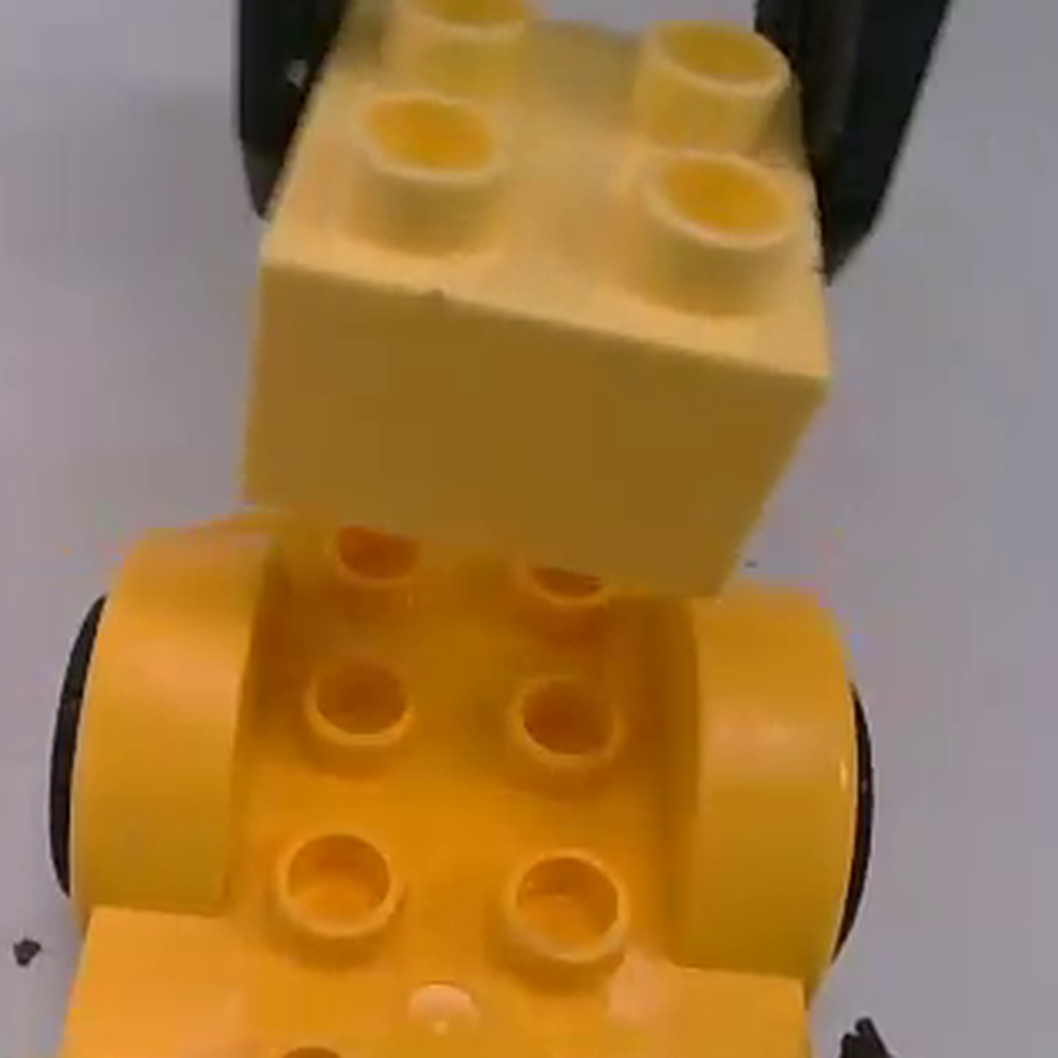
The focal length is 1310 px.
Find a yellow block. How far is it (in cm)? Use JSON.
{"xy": [535, 398], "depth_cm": 7.4}
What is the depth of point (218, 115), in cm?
20.1
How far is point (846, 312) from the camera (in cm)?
17.7
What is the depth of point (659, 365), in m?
0.07
